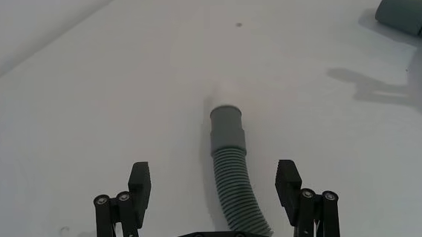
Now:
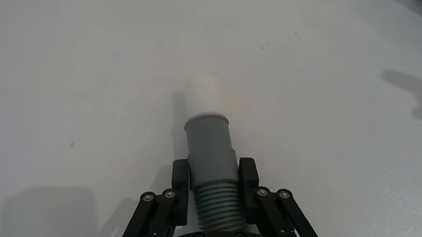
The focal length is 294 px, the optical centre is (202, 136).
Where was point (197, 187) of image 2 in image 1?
[220, 150]
